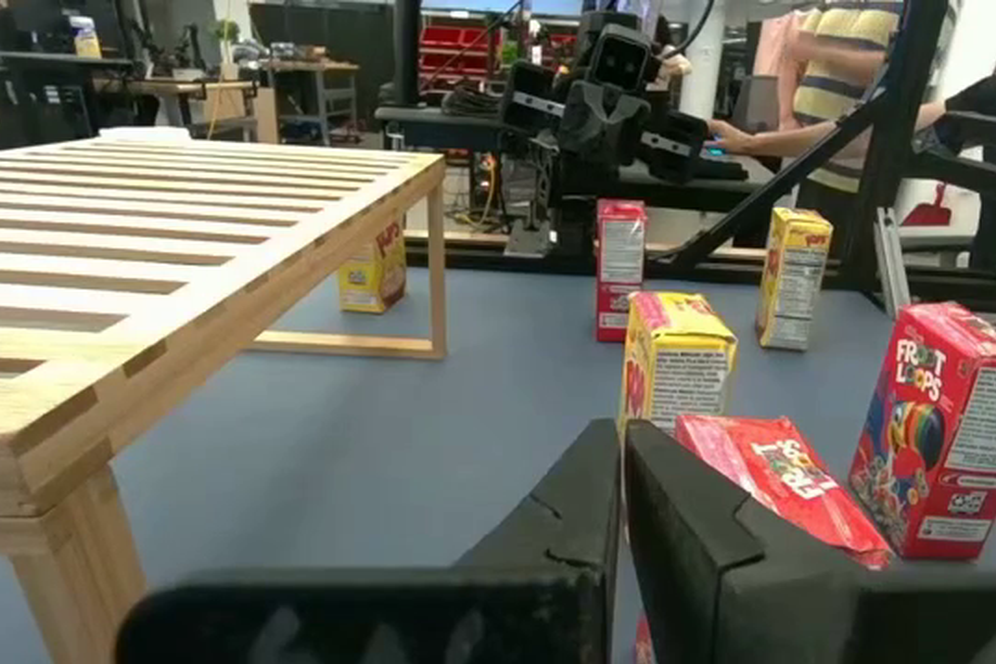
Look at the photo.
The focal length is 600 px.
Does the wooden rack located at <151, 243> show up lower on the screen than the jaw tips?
no
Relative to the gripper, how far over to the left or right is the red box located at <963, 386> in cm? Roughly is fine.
right: 18cm
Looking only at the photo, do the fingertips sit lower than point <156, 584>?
no
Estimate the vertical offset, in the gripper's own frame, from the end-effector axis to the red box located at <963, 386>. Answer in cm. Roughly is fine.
down: 6cm
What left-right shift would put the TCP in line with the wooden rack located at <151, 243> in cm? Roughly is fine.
left: 16cm
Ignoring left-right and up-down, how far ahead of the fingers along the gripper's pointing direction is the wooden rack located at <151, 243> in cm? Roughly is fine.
11cm
